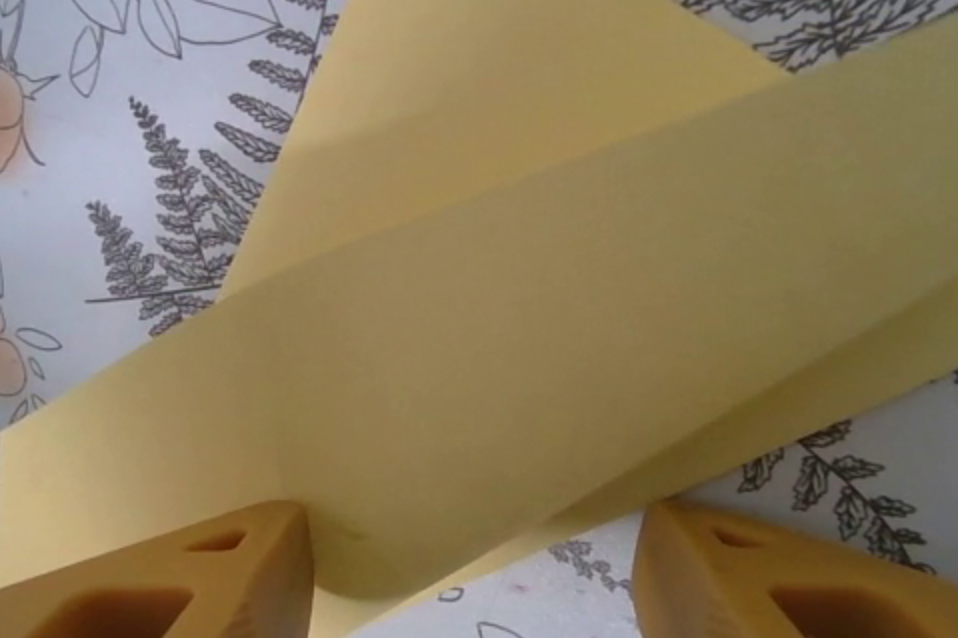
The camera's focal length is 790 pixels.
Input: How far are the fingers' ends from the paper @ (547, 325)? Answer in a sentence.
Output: The paper @ (547, 325) is located 33 mm from the end effector's fingertips.
